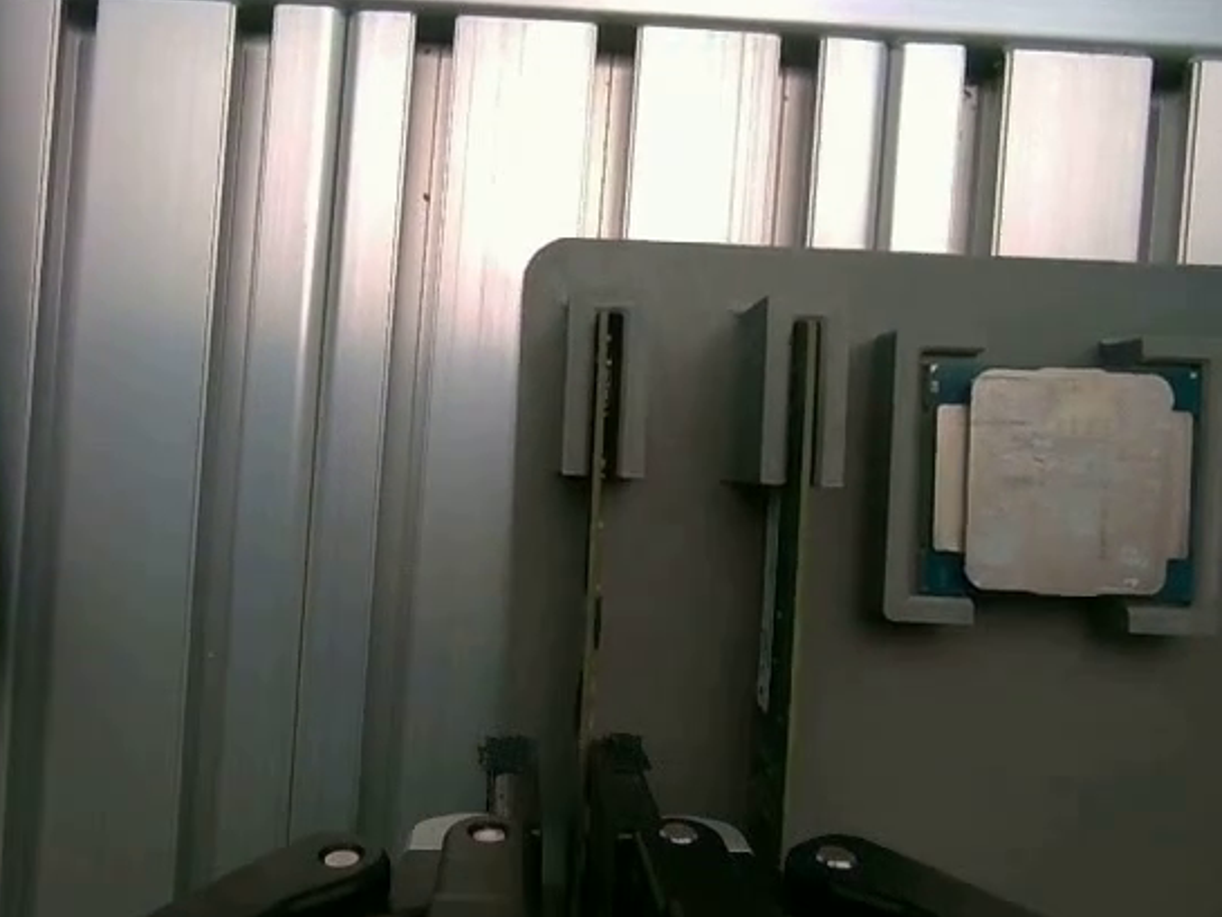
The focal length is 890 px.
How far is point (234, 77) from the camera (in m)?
0.195
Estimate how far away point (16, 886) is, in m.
0.193
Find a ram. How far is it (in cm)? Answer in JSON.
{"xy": [588, 586], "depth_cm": 16.3}
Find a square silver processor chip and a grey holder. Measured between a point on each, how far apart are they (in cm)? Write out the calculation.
Square silver processor chip: at (1063, 480), depth ≈ 16.7 cm
Grey holder: at (684, 678), depth ≈ 18.3 cm
Gap in the image plane ≈ 8.1 cm
Depth gap = 18.3 - 16.7 = 1.6 cm
Straight-line distance = √(gap in the image plane² + depth gap²) = √(8.1² + 1.6²) = 8.3 cm
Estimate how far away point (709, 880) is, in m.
0.092
